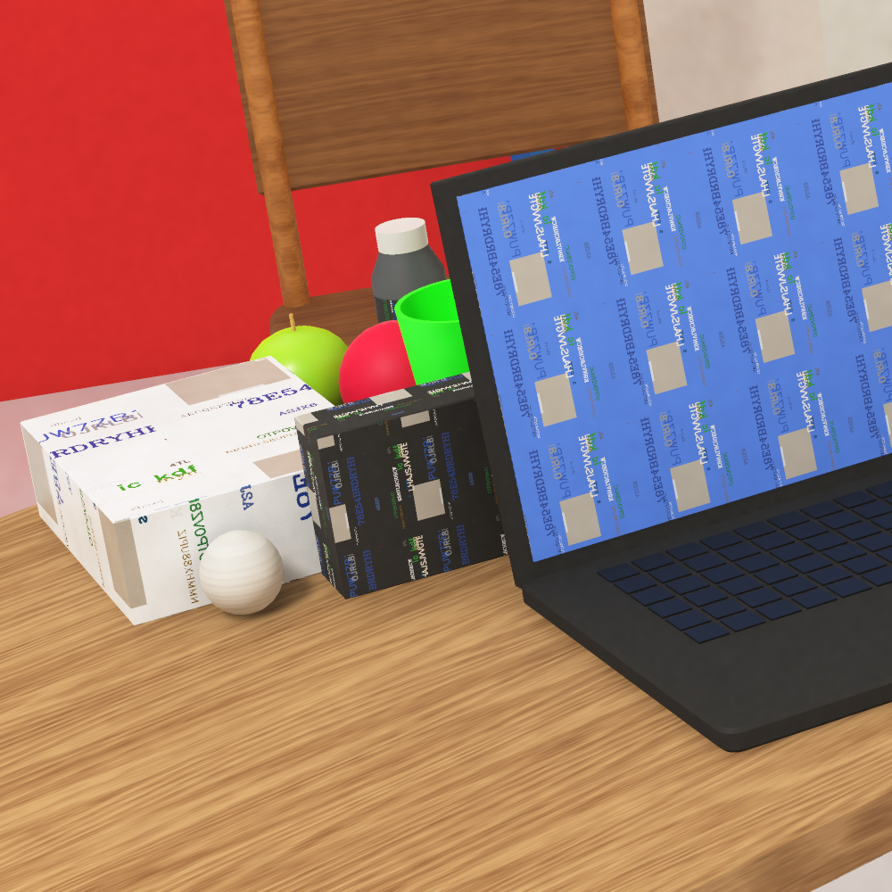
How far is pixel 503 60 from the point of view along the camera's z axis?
3.354 metres

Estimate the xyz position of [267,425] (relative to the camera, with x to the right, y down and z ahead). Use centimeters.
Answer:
(-9.6, -1.1, 175.8)

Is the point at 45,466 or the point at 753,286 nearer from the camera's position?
the point at 753,286

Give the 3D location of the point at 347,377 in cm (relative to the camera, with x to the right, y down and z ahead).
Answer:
(-5.6, -3.8, 185.1)

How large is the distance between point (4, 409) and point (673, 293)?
125.86 inches

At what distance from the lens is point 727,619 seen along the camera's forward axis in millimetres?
1536

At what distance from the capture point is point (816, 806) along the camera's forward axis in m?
1.372

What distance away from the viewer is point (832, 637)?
1.501 meters

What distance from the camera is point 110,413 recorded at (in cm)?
181.6

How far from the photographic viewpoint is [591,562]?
5.345ft

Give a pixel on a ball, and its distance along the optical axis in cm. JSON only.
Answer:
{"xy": [241, 572], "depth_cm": 164.1}

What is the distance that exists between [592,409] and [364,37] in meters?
1.771

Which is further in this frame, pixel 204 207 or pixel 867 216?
pixel 204 207

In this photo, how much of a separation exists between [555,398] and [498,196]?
10.4cm

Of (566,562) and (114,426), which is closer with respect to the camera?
(566,562)

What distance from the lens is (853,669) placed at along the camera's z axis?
1.465 m

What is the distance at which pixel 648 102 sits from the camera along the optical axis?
3.369 meters

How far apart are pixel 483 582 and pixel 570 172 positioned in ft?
0.703
